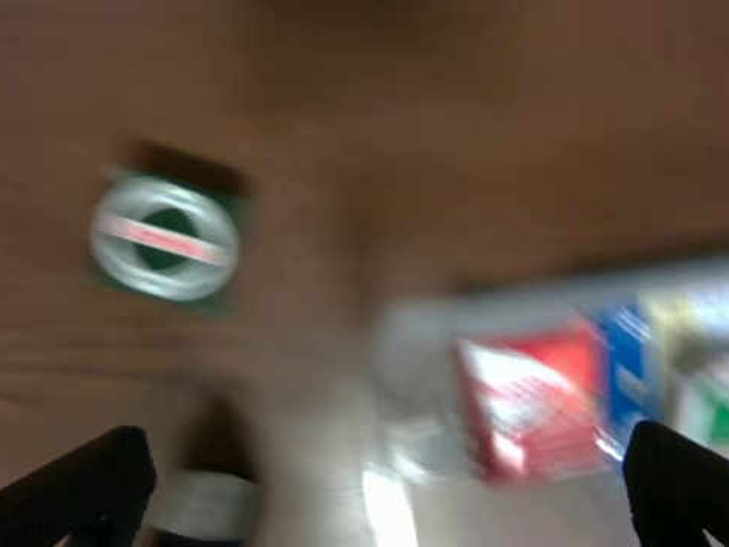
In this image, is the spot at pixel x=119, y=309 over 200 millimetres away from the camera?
Yes.
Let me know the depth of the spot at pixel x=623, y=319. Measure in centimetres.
Roughly 26.1 centimetres.
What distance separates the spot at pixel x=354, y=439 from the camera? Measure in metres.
Its depth is about 0.293 metres.
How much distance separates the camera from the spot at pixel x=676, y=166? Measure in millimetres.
That's 289 millimetres.
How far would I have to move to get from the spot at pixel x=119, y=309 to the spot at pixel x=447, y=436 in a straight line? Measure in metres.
I get 0.204 metres.
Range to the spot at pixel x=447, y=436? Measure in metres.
About 0.296 metres.
